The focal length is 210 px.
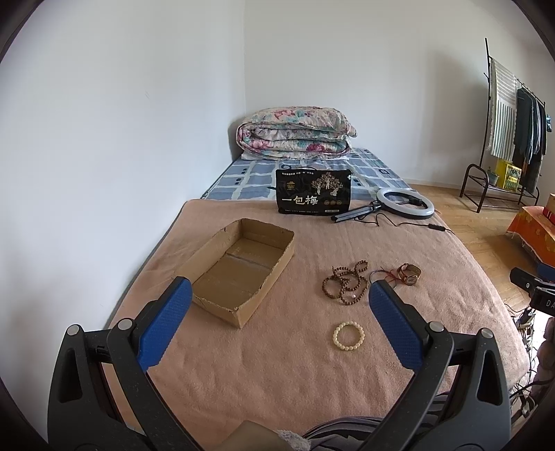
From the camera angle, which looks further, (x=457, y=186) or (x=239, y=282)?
(x=457, y=186)

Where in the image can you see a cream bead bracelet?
(348, 335)

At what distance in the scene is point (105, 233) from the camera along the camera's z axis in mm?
366

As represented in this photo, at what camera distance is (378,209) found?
0.713 metres

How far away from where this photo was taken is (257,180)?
102.0 cm

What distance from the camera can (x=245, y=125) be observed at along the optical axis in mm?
1184

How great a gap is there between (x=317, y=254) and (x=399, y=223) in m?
0.334

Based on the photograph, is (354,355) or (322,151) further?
(322,151)

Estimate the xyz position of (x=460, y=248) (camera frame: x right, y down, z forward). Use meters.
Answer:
(0.591, 0.097, 0.503)

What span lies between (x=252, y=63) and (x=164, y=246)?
62.01 inches

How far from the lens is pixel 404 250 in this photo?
52.2cm

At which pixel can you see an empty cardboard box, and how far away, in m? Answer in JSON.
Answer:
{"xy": [242, 267], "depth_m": 0.489}

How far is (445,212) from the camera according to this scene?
1.338 metres

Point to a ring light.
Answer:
[405, 201]

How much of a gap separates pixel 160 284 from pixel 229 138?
1.047 m

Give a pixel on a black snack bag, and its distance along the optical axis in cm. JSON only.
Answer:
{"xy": [313, 191], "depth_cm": 66.2}

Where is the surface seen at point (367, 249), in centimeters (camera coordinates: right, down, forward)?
(23.9, 8.4, 54.0)

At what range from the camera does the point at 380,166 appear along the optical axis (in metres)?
1.245

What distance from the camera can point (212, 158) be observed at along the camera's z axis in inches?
39.88

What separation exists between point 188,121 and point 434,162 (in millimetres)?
2133

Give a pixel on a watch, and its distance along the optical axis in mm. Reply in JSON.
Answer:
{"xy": [409, 272], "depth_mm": 448}

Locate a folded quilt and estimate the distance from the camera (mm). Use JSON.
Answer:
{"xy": [294, 134], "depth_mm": 1242}

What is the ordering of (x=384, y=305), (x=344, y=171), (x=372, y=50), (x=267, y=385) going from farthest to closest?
(x=372, y=50) > (x=344, y=171) > (x=267, y=385) > (x=384, y=305)
